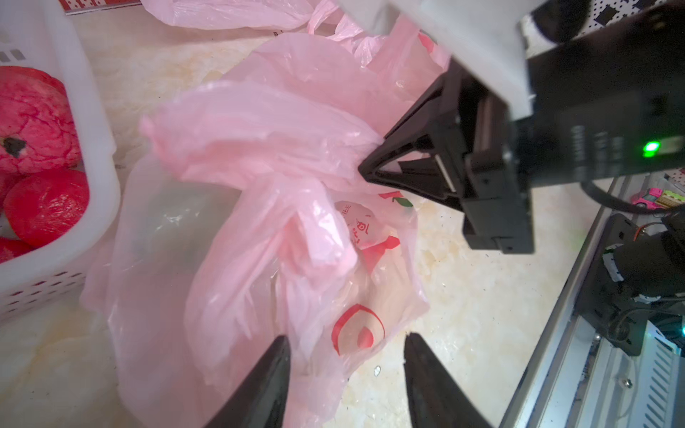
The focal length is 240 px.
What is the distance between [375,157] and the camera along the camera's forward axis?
0.498 feet

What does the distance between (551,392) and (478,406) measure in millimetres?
85

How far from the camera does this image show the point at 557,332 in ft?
0.887

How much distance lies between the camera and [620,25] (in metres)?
0.093

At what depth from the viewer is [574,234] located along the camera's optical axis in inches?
13.53

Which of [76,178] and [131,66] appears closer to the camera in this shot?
[76,178]

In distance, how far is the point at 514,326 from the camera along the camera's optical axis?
0.264m

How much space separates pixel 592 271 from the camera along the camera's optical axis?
12.15 inches

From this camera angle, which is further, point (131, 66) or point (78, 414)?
point (131, 66)

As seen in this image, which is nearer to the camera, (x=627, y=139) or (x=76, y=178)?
(x=627, y=139)

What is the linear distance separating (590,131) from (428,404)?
109 millimetres

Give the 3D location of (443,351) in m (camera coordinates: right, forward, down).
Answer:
(0.098, 0.237, 0.130)

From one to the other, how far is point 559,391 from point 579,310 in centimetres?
9.8

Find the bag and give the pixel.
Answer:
(240, 259)

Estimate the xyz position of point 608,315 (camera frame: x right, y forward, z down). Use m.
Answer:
(0.308, 0.279, 0.113)

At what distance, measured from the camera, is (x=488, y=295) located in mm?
275

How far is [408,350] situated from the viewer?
85 millimetres

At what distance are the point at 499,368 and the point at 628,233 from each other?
298mm

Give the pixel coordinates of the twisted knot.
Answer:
(315, 230)
